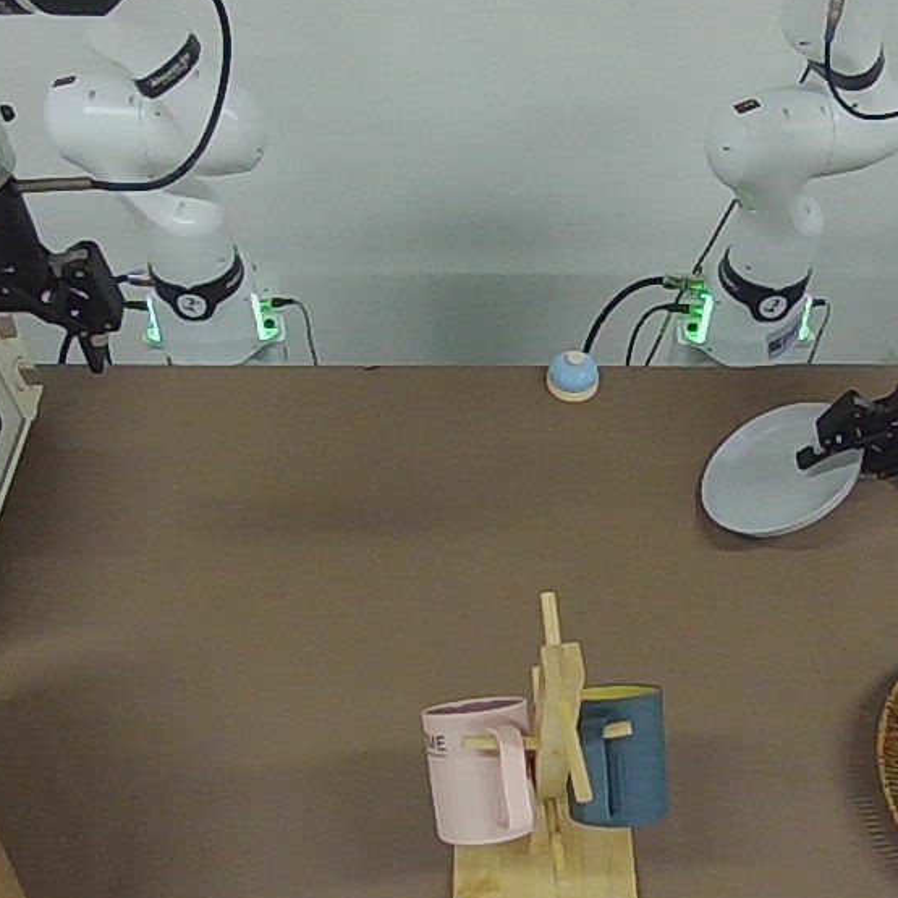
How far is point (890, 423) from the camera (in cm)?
99.3
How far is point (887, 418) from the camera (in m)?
0.986
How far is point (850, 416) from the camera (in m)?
0.982
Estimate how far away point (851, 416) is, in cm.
98.1
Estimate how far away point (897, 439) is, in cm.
101.2
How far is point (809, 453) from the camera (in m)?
1.048
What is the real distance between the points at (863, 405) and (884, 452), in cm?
7.5
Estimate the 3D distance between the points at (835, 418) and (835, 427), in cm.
1.0
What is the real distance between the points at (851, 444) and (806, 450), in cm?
5.2
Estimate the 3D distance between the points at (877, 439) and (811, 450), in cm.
7.0
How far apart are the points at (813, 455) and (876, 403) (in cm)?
8.5
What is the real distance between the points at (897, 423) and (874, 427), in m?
0.022
